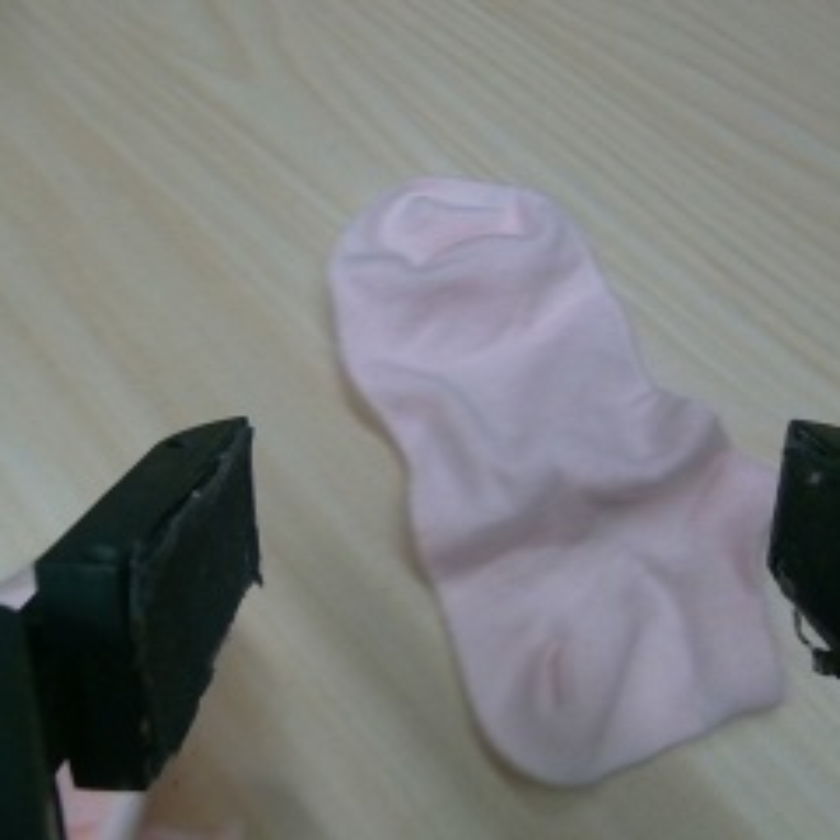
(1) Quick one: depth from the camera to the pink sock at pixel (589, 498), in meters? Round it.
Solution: Estimated at 0.19 meters.
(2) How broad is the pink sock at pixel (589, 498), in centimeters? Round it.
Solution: 8 centimeters
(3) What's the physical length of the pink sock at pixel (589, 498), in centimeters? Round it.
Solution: 16 centimeters.
